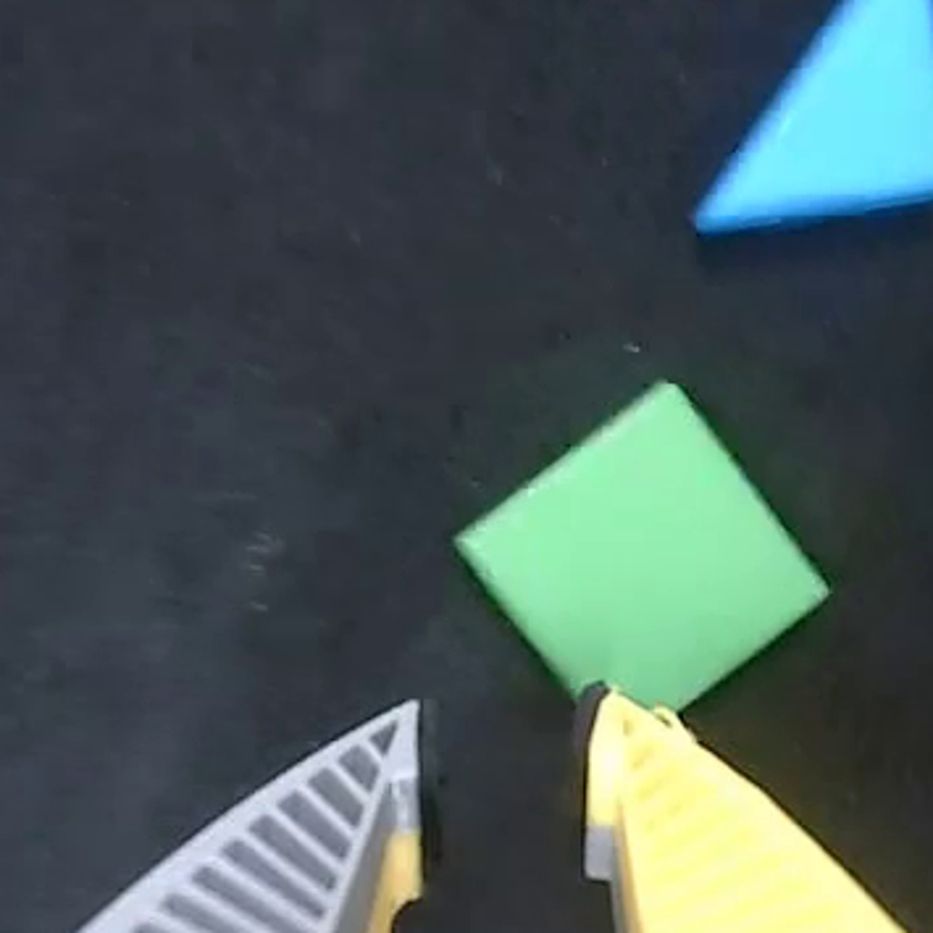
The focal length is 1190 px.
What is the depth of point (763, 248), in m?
0.162
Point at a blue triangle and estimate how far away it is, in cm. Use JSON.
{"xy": [847, 111], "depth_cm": 15.5}
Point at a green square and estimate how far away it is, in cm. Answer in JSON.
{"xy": [647, 545], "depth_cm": 15.3}
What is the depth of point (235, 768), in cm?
15.8
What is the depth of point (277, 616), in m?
0.158
